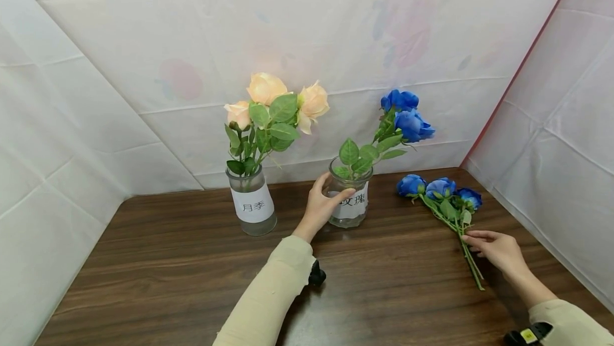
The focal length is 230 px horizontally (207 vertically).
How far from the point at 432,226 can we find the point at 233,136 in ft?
1.696

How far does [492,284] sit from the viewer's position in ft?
1.514

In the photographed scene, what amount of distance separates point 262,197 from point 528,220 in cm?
63.2

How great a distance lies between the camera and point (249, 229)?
566 millimetres

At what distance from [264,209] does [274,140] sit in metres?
0.170

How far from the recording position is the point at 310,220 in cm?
44.8

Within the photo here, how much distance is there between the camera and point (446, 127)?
23.71 inches

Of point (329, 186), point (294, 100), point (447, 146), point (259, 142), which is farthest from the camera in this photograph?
point (447, 146)

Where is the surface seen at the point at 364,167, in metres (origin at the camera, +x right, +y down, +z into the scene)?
(0.120, -0.011, 0.487)

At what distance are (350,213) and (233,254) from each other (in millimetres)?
278

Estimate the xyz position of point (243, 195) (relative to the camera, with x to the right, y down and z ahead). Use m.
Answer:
(-0.126, 0.050, 0.467)

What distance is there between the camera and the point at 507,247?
43.5 cm

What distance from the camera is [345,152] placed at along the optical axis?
47.6 cm

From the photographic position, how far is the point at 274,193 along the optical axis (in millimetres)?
652

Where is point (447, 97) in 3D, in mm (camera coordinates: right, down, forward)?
(326, -194, 531)

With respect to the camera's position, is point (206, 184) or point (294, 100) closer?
point (294, 100)

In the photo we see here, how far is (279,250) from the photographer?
0.399 metres

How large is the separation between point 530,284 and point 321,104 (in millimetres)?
473

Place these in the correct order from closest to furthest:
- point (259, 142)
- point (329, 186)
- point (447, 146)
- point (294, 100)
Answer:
point (294, 100) → point (259, 142) → point (329, 186) → point (447, 146)

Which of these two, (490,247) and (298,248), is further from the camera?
(490,247)

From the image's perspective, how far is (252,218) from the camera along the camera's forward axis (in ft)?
1.682

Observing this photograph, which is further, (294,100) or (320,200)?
(320,200)

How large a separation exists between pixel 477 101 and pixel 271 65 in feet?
1.589
